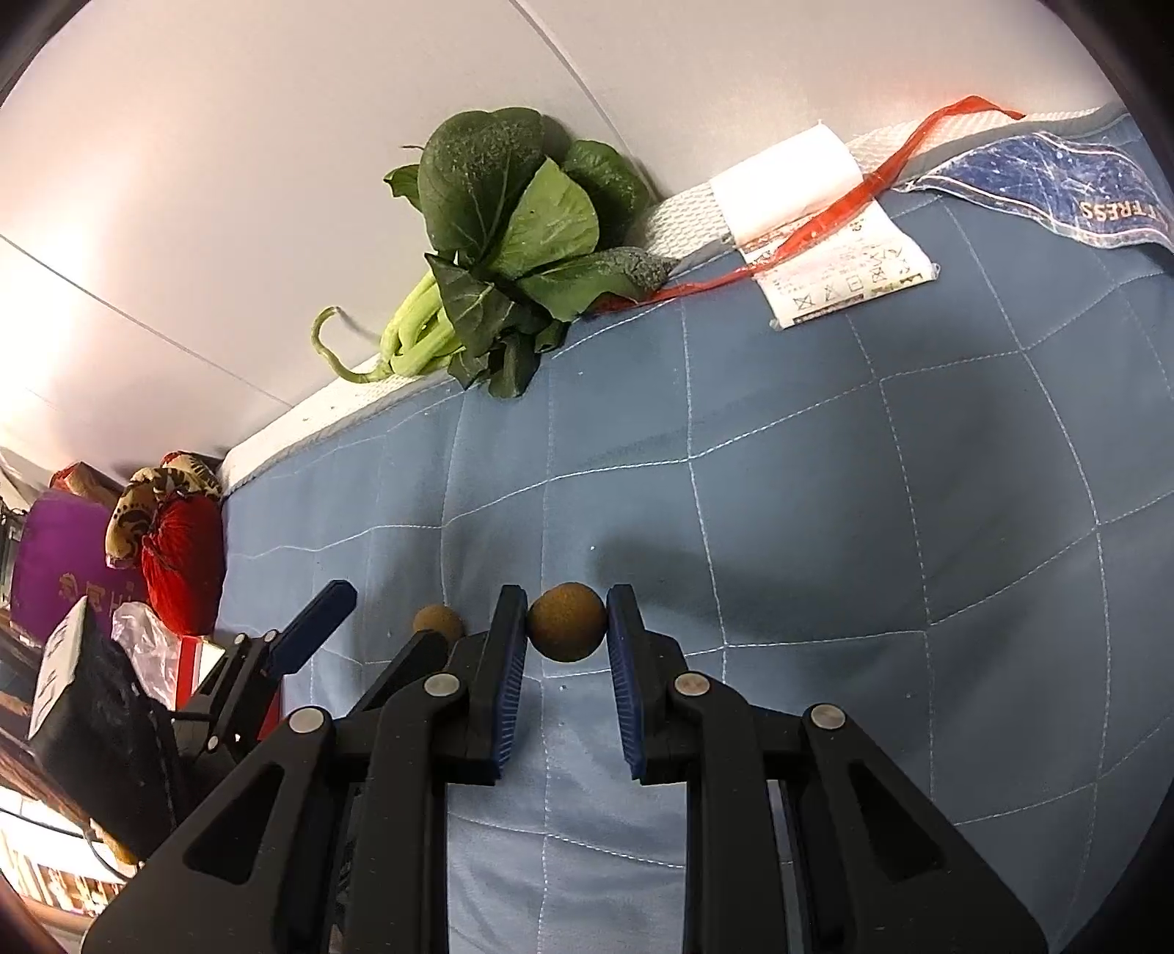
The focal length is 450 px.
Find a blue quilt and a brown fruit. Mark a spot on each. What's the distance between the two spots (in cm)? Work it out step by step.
Blue quilt: pixel (907, 508), depth ≈ 10.5 cm
Brown fruit: pixel (569, 617), depth ≈ 11.3 cm
Difference across the image ≈ 10.4 cm
Depth difference = 11.3 - 10.5 = 0.8 cm
Straight-line distance = sqrt(difference across the image^2 + depth difference^2) = sqrt(10.4^2 + 0.8^2) = 10.4 cm
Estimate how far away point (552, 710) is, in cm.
15.2
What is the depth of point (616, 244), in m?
0.20
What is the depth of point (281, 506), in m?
0.34
